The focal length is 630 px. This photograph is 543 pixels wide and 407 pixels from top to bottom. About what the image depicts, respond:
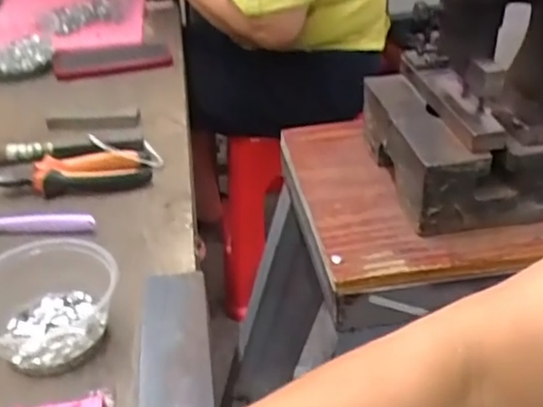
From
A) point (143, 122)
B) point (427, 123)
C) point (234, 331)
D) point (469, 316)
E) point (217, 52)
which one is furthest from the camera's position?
point (234, 331)

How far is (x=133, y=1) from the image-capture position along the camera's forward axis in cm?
112.7

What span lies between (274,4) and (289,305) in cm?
50.7

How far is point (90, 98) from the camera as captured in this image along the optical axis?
878 millimetres

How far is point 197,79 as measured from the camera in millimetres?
1242

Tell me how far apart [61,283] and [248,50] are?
797mm

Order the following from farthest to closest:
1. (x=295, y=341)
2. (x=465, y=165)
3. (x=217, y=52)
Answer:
(x=217, y=52), (x=295, y=341), (x=465, y=165)

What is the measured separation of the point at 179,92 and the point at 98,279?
1.312 feet

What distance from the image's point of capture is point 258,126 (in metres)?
1.30

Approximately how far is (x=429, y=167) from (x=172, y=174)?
10.36 inches

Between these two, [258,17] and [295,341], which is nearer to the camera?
[295,341]

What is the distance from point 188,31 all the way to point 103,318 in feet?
2.77

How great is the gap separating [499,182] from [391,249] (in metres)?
0.12

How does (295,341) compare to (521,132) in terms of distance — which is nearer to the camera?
(521,132)

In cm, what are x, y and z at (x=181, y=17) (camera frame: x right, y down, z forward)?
(-16.6, -34.5, 117.0)

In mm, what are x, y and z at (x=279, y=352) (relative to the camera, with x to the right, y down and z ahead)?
(11, 226, 960)

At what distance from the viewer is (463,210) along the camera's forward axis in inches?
23.69

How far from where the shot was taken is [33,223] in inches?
22.48

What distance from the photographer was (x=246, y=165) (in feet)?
4.73

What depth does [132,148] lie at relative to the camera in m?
0.67

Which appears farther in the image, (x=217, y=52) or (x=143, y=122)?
(x=217, y=52)

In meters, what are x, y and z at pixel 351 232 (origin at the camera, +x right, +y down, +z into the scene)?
(0.078, 0.028, 0.624)

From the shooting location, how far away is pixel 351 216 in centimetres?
64.6
